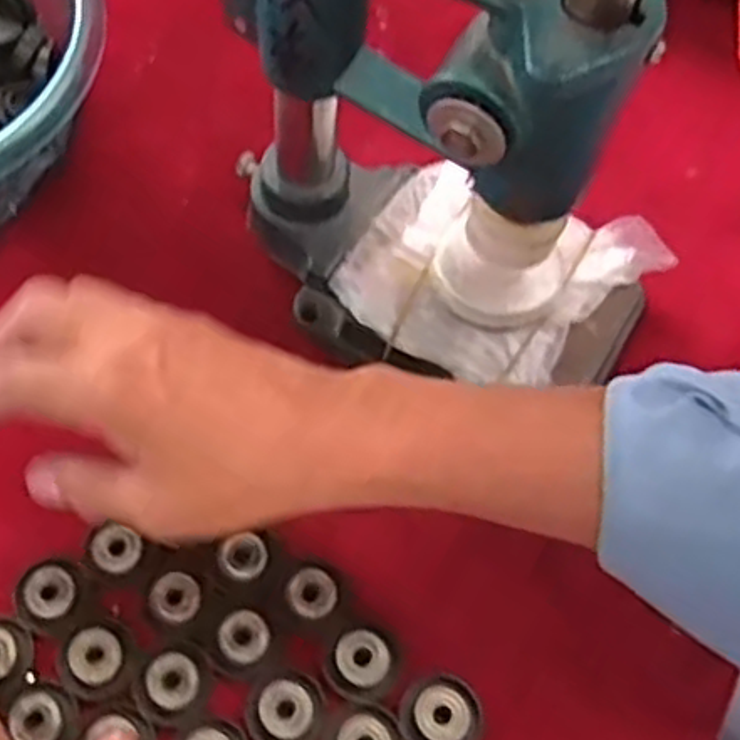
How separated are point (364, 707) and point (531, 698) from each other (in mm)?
70

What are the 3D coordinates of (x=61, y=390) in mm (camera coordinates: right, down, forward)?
(-108, 7, 325)

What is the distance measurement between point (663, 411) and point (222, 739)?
215 millimetres

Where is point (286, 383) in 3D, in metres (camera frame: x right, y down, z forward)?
(-0.030, 0.005, 0.339)

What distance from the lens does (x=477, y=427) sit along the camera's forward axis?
1.134 feet

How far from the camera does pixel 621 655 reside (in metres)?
0.421

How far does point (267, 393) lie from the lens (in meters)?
0.332

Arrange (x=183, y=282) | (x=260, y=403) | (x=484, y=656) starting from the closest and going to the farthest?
(x=260, y=403) → (x=484, y=656) → (x=183, y=282)

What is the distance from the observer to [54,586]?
16.07 inches

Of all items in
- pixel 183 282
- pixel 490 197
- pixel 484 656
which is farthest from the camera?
pixel 183 282

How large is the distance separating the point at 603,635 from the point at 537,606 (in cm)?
2.9

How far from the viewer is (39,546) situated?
1.365ft

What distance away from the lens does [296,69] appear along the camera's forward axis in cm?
37.5

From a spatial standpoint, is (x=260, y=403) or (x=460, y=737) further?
(x=460, y=737)

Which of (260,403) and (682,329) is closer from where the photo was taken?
(260,403)

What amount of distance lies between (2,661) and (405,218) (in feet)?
0.899

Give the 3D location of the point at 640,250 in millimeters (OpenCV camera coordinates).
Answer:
(126, -57, 466)

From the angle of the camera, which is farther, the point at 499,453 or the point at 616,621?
the point at 616,621

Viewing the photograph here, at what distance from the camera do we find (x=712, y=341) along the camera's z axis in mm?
498

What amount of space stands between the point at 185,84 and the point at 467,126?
0.274 metres

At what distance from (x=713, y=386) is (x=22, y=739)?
298 mm

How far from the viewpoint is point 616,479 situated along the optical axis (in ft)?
1.115

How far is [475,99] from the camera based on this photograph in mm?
322
